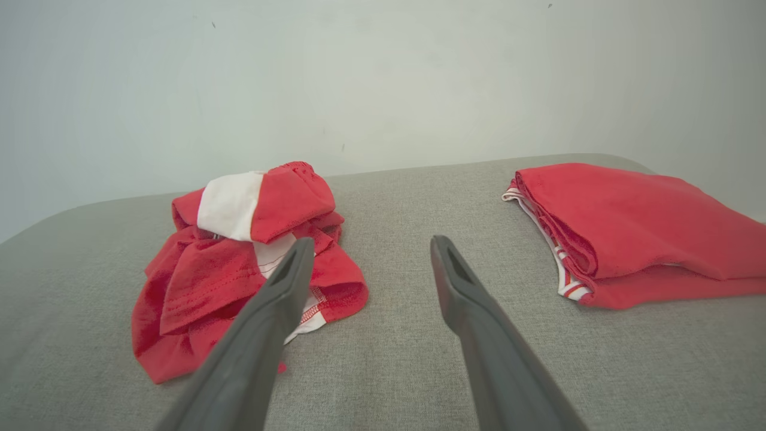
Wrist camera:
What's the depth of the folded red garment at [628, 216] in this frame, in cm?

About 23.3cm from the camera.

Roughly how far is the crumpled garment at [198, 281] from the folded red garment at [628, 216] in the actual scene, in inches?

Around 12.7in, point to point.

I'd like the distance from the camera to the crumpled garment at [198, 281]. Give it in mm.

I'd say 181mm.

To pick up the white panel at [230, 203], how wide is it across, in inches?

About 1.4in, judging by the image.

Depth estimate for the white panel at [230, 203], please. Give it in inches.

Approximately 7.9in.

